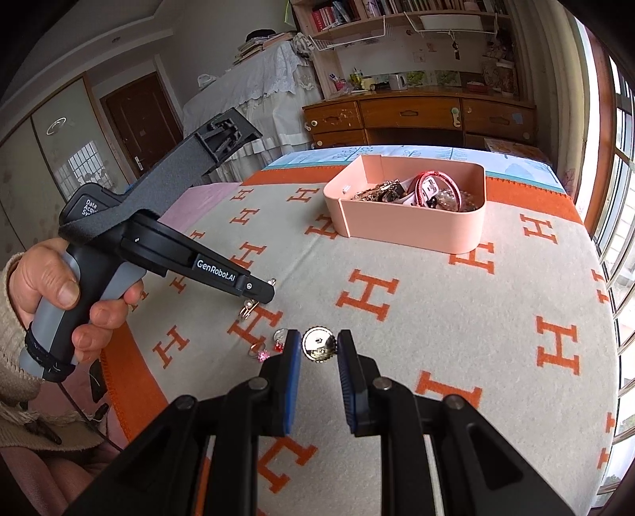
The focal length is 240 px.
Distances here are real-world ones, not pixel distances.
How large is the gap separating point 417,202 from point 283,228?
0.176m

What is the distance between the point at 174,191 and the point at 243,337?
0.478 feet

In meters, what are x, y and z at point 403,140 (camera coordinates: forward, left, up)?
(1.018, -0.423, 0.659)

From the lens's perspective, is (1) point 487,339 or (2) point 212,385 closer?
(1) point 487,339

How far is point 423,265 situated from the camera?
20.6 centimetres

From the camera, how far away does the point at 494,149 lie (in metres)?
0.565

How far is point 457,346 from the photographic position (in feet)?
0.477

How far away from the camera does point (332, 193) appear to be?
0.275 meters

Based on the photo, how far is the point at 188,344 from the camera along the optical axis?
22.1 centimetres

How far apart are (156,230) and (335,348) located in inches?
4.16

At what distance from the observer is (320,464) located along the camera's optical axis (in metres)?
0.117

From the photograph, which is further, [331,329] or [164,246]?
[331,329]

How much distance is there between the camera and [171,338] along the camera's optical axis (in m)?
0.234

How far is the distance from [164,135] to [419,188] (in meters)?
3.516

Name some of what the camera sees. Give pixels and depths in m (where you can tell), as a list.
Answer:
- small silver ring (280, 335)
- pink stone (261, 354)
- round gold scallop-edged medallion (318, 344): 0.118 m

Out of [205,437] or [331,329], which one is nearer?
[205,437]

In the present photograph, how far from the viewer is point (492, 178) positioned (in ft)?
0.905

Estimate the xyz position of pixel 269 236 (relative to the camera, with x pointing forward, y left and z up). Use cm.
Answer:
(31.8, 6.5, 5.0)
